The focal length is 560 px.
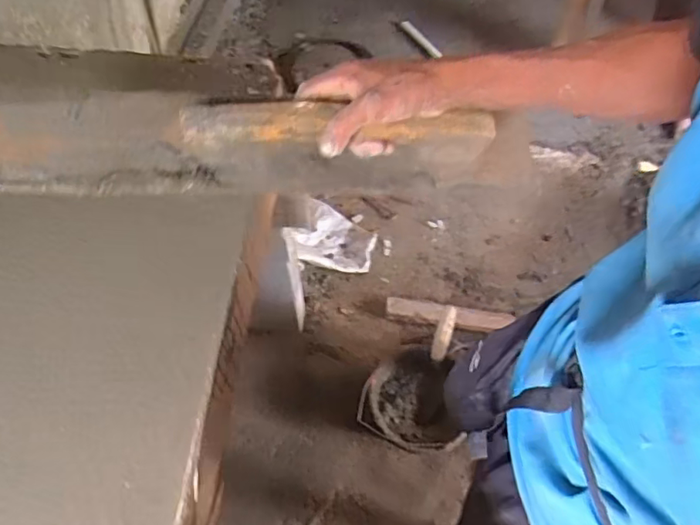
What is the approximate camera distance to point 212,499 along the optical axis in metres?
0.59

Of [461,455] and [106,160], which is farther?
[461,455]

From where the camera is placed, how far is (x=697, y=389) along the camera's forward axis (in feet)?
0.80

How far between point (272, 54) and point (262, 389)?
1.37m

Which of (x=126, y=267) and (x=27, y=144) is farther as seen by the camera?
(x=126, y=267)

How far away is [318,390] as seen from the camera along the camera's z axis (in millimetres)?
1449

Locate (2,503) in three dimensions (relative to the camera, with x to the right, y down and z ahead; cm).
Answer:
(-32.5, 22.6, 52.2)

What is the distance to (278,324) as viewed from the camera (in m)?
1.53

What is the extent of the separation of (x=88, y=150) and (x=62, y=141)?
0.86 inches

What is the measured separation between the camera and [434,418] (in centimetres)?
132.8

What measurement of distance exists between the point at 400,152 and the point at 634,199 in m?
1.44

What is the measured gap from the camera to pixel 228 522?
128.8cm

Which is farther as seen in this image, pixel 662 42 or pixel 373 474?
pixel 373 474

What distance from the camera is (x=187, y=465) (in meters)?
0.53

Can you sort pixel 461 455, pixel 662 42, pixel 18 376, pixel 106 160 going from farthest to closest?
pixel 461 455 → pixel 18 376 → pixel 106 160 → pixel 662 42

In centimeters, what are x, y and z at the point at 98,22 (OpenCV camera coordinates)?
(-69.7, -66.4, 154.6)

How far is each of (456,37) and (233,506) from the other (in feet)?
6.24

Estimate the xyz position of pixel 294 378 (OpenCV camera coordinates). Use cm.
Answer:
(-14.5, 30.3, 145.3)

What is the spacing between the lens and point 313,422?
141.5cm

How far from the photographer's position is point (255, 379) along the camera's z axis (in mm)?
1432

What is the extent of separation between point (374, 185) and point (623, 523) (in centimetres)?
36.9

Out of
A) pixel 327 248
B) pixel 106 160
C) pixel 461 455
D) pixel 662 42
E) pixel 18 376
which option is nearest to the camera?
pixel 662 42

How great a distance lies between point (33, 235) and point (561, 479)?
24.06 inches
